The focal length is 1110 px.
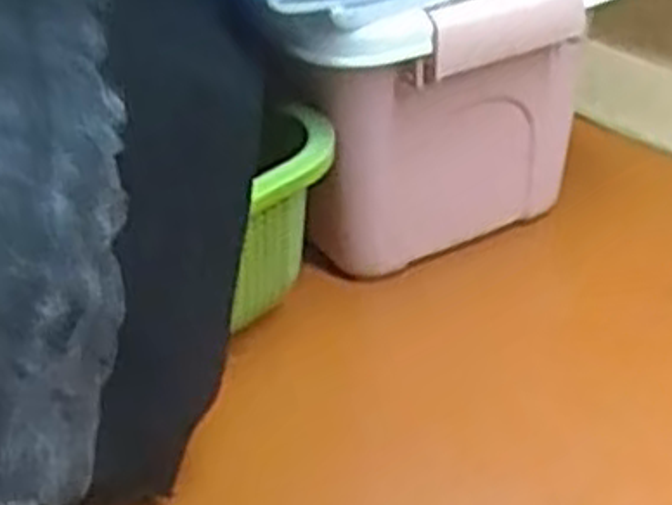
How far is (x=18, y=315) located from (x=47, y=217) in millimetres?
42

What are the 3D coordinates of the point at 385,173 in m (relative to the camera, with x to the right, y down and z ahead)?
(0.025, -0.040, 0.566)

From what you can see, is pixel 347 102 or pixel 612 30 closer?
pixel 347 102

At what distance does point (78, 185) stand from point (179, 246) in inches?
2.34

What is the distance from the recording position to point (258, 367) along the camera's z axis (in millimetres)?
548

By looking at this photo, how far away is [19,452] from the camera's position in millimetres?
390

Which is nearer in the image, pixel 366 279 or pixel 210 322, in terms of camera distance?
pixel 210 322

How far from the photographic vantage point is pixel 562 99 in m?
0.591

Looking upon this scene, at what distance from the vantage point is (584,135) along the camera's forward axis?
704 mm

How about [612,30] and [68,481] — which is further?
[612,30]

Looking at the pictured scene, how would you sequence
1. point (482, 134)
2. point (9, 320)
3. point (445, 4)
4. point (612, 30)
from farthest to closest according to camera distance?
point (612, 30), point (482, 134), point (445, 4), point (9, 320)

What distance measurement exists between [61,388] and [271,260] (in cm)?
15.7

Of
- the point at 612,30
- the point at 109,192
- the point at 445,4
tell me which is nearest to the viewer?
the point at 109,192

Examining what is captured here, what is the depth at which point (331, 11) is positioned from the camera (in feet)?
1.609

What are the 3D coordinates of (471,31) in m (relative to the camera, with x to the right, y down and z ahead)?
(0.064, -0.104, 0.516)

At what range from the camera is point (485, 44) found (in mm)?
527

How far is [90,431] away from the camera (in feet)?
1.357

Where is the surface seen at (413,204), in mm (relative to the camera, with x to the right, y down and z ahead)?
(42, -26, 598)

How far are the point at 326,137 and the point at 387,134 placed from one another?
3.9 cm

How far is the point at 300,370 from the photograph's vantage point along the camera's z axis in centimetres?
54.5

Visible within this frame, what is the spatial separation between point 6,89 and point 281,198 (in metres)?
0.129

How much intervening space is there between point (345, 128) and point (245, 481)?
0.169 m

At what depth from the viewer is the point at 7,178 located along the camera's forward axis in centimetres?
41.1
